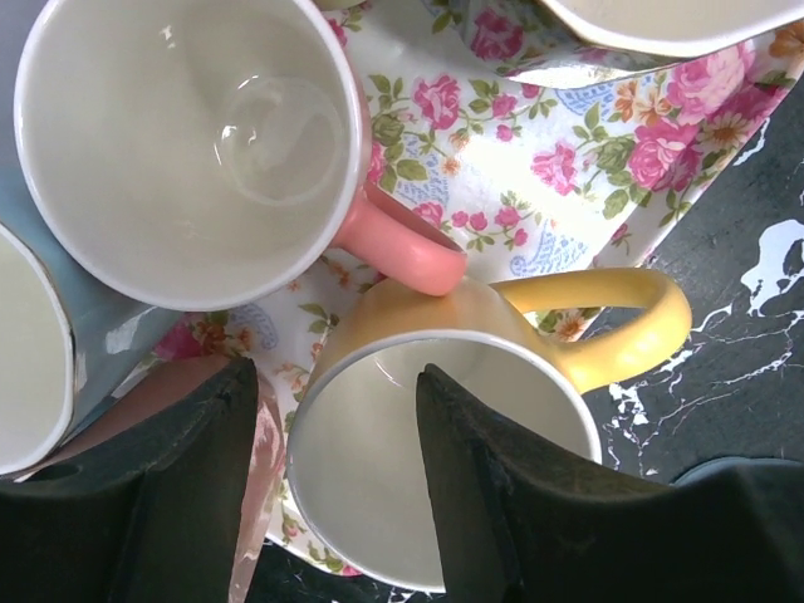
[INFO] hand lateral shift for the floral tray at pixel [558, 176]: 8.7 cm to the right.
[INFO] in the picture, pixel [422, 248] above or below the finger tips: Above.
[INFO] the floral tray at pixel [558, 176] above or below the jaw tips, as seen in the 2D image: Above.
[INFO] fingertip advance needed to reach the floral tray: 9.4 cm.
